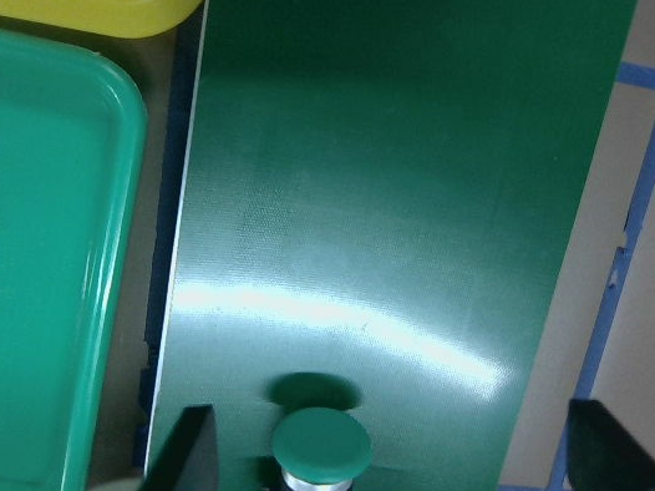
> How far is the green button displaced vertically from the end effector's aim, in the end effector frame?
Estimate: 4.0 centimeters down.
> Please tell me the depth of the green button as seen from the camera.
It's roughly 22.5 centimeters from the lens.
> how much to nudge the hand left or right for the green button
2.1 centimeters left.
